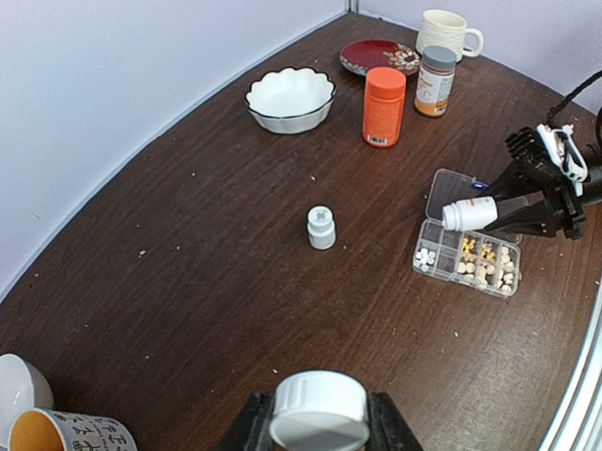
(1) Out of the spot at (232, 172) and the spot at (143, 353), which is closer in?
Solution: spot at (143, 353)
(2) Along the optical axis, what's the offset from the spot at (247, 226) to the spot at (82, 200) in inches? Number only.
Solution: 2.9
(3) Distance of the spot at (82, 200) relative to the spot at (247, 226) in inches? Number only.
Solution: 12.6
